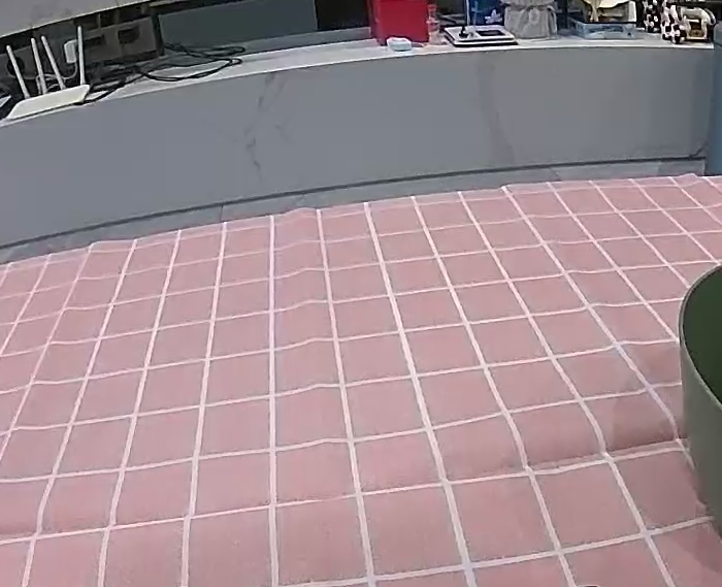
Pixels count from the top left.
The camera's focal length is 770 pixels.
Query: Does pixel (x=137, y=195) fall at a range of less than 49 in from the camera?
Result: no
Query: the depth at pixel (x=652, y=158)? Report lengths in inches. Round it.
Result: 72 in, roughly.
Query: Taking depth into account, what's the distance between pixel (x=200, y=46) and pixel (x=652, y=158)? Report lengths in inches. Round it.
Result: Roughly 46 in in a straight line.
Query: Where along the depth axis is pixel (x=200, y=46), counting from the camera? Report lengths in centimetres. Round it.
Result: It's roughly 188 cm from the lens.
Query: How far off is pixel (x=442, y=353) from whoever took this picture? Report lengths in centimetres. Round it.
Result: Looks like 43 cm.
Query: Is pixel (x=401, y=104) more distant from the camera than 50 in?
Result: yes
